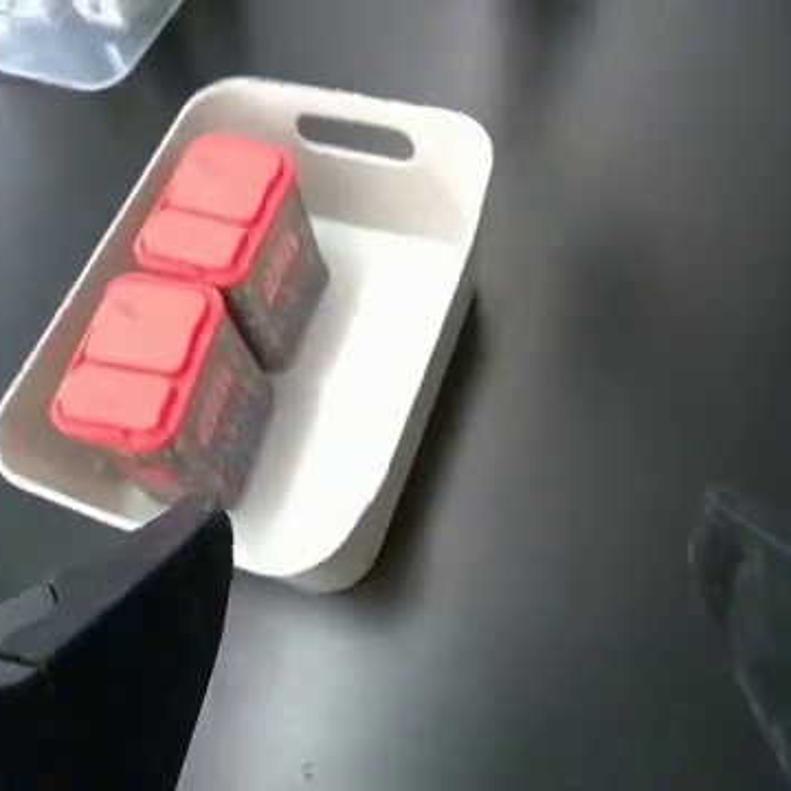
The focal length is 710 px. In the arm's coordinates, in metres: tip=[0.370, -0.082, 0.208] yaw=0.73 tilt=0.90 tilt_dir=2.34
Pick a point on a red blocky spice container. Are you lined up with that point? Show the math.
Red blocky spice container: pixel (225, 234)
Going straight down, the gripper lands at: (451, 709)
Error right in the picture: about -0.081 m
Error up in the picture: about 0.154 m
Picture right, in the arm's axes = (cos(yaw), sin(yaw)) = (cos(0.73), sin(0.73)) = (0.745, 0.667)
Picture up, in the arm's axes = (-sin(yaw), cos(yaw)) = (-0.667, 0.745)
Move = error right * picture right + error up * picture up = -0.081 * (0.745, 0.667) + 0.154 * (-0.667, 0.745) = (-0.163, 0.061) m
Target = tip + move = (0.370, -0.082) + (-0.163, 0.061) = (0.207, -0.021) m
Distance to move = sqrt((-0.163)^2 + 0.061^2) = 0.174 m
Lined up (within 0.02 m)? 0.174 >= 0.02, so no
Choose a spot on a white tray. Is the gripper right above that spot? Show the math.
White tray: pixel (396, 207)
Going straight down, the gripper lands at: (451, 709)
Error right in the picture: about -0.018 m
Error up in the picture: about 0.216 m
Picture right, in the arm's axes = (cos(yaw), sin(yaw)) = (cos(0.73), sin(0.73)) = (0.745, 0.667)
Picture up, in the arm's axes = (-sin(yaw), cos(yaw)) = (-0.667, 0.745)
Move = error right * picture right + error up * picture up = -0.018 * (0.745, 0.667) + 0.216 * (-0.667, 0.745) = (-0.157, 0.149) m
Target = tip + move = (0.370, -0.082) + (-0.157, 0.149) = (0.213, 0.067) m
Distance to move = sqrt((-0.157)^2 + 0.149^2) = 0.216 m
Lined up (within 0.02 m)? 0.216 >= 0.02, so no
